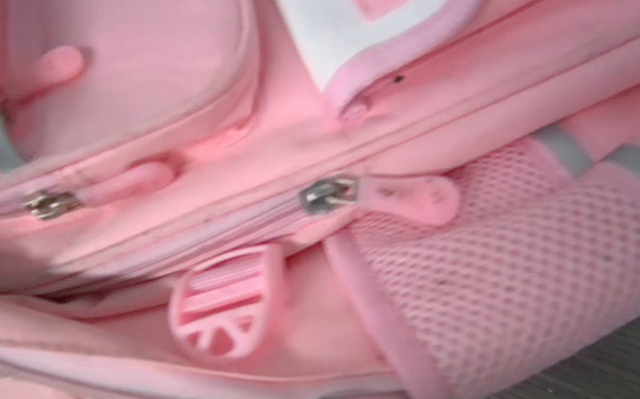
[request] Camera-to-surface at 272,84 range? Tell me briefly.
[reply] The depth is 11.8 cm.
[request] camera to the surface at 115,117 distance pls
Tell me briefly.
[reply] I'd say 12.7 cm.
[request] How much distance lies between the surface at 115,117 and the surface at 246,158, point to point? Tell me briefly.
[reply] Somewhere around 4.8 cm.
